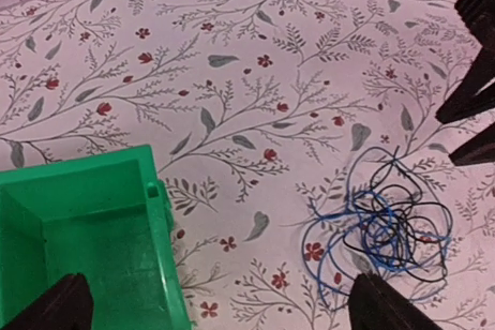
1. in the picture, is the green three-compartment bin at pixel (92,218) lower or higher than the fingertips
The green three-compartment bin at pixel (92,218) is higher in the picture.
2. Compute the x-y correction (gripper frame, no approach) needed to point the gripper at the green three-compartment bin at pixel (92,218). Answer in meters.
The gripper should go 0.105m left and 0.112m down.
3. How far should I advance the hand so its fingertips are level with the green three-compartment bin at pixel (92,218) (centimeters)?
The green three-compartment bin at pixel (92,218): 15.2cm.
